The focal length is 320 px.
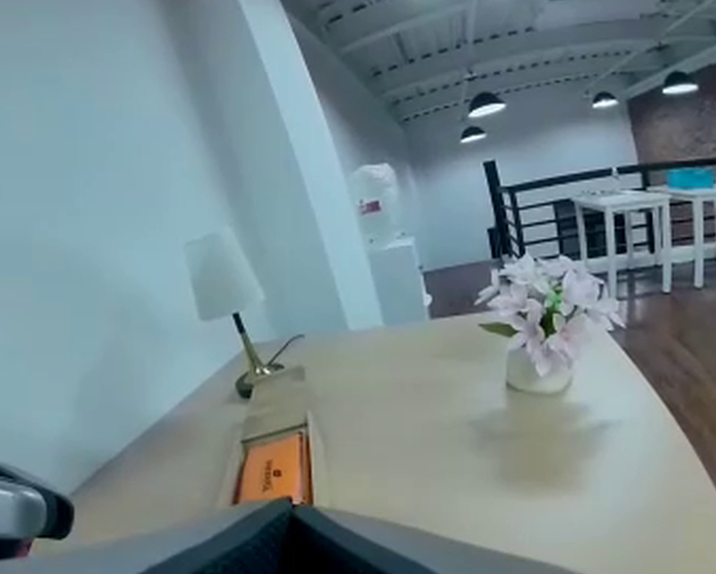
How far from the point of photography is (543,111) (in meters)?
4.885

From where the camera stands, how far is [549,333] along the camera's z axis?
417mm

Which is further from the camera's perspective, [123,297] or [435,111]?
[435,111]

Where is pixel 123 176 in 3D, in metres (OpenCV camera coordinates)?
(-0.615, -0.325, 0.721)

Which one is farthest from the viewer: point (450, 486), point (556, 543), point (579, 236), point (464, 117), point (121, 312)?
point (464, 117)

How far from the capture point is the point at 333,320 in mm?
1315

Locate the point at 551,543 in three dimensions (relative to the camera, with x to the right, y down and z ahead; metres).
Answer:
(0.203, 0.238, 0.238)

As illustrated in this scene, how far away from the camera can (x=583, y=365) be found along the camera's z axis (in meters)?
0.500

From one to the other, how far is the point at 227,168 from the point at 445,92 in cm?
529.6

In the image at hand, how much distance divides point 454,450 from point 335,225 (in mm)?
1127

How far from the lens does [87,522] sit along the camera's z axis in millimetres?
332

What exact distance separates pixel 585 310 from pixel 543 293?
0.203 ft

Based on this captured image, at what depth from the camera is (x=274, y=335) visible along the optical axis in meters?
1.242

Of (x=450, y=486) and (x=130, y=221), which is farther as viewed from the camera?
(x=130, y=221)

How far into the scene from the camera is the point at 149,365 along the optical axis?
68.4 centimetres

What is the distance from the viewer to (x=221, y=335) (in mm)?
958

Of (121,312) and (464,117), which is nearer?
(121,312)

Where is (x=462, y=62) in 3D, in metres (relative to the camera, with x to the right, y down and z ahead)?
(1.510, -3.094, 4.076)

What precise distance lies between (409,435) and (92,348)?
68.4cm

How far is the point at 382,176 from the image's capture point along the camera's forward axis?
5.932ft

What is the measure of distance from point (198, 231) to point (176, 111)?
0.453 meters

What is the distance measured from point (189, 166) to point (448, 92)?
5.494 m

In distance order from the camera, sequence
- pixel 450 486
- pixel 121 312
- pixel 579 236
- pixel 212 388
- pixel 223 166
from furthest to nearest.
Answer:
1. pixel 579 236
2. pixel 223 166
3. pixel 212 388
4. pixel 121 312
5. pixel 450 486
